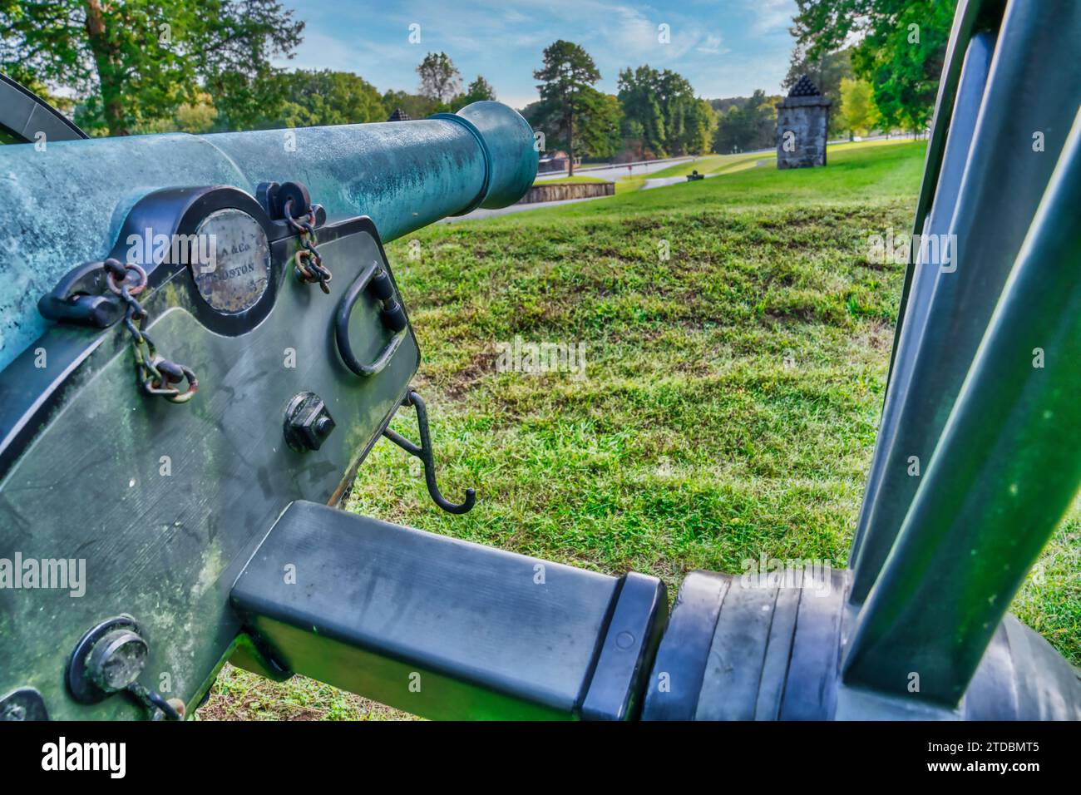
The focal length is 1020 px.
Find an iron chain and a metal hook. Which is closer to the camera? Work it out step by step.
Iron chain: at (141, 342), depth ≈ 107.0 cm
Metal hook: at (428, 456), depth ≈ 154.4 cm
Compare the depths: 107.0 < 154.4
Answer: iron chain
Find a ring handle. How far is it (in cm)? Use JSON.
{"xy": [345, 327], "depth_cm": 129.5}
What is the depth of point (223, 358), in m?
1.142
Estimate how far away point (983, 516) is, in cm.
91.7
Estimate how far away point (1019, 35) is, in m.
1.006
